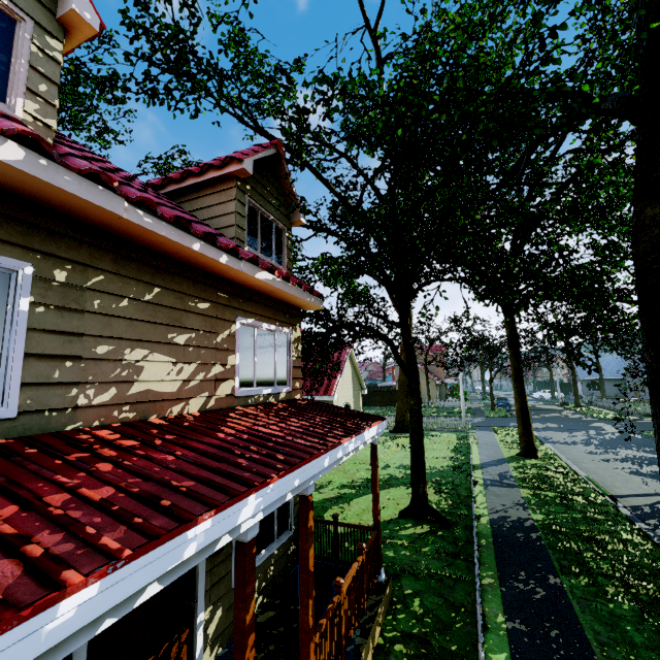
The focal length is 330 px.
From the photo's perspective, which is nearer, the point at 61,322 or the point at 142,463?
the point at 142,463

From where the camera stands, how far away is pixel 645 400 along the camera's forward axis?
4559cm

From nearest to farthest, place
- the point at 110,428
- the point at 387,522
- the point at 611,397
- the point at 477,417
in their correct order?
1. the point at 110,428
2. the point at 387,522
3. the point at 477,417
4. the point at 611,397

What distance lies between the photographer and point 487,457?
17.9 m

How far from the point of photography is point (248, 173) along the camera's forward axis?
612 centimetres

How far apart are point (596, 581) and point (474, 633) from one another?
11.8 ft

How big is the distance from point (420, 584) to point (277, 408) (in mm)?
4985

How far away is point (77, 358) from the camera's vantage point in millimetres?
3416

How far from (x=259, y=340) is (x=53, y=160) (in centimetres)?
395

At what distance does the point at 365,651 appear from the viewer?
4.95m

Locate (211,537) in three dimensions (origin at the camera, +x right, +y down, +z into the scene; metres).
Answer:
(-0.80, 1.40, 2.23)

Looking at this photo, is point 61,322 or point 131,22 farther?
point 131,22

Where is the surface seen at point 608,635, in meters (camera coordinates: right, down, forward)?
(4.73, 5.18, 5.59)

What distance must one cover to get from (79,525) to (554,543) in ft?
36.2

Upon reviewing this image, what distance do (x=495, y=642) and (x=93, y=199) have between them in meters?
8.58

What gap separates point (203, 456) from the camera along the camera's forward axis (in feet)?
10.6

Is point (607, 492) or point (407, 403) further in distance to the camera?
point (407, 403)

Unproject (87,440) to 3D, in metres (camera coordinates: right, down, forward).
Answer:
(-2.28, 1.04, 3.10)

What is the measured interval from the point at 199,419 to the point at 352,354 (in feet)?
62.9

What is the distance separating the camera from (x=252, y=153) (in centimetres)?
620

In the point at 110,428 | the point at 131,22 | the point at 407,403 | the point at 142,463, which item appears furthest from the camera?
the point at 407,403

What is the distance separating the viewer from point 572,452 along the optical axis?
1914cm

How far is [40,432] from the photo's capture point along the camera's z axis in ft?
10.0
